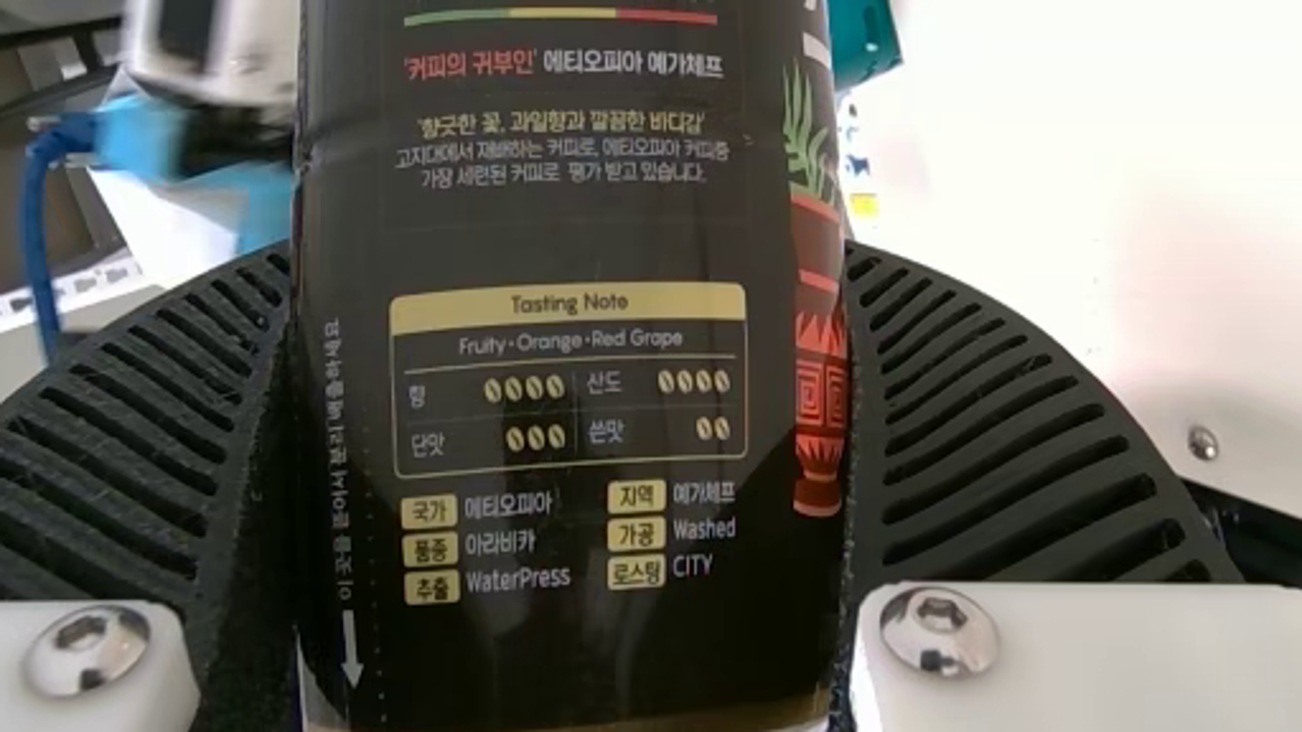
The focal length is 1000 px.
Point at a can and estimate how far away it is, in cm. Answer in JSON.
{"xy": [573, 339], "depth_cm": 8.8}
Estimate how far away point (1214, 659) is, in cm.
6.2
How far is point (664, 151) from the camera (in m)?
0.092
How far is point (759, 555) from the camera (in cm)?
9.1
